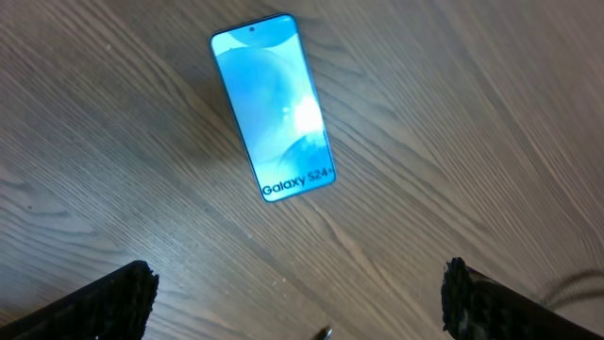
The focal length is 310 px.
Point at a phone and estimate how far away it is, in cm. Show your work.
Pixel: (257, 47)
Endpoints: (249, 23), (303, 192)
Size in pixels = sqrt((303 - 249)^2 + (192 - 23)^2) = 177 px
Actual size ≈ 15.6 cm
Depth = focal length * actual size / size in pixels = 310 * 15.6 / 177 = 27.3 cm
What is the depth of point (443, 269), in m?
0.365
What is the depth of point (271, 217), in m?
0.311
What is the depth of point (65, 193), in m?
0.273
